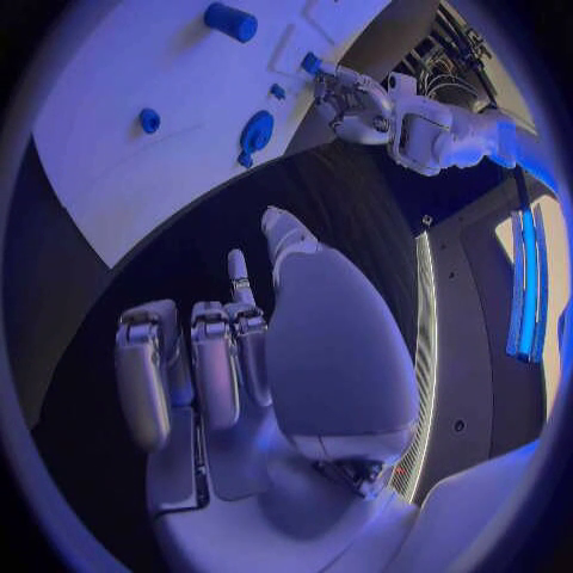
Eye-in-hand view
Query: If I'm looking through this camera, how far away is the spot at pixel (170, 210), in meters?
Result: 0.177 m.
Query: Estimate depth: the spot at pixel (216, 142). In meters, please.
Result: Looks like 0.160 m.
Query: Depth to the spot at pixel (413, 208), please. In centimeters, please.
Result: I'd estimate 204.7 cm.
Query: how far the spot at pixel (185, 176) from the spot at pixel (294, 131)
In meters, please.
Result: Straight line: 0.255 m.
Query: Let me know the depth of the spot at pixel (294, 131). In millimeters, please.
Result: 293 mm, roughly.
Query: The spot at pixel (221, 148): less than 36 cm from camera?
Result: Yes
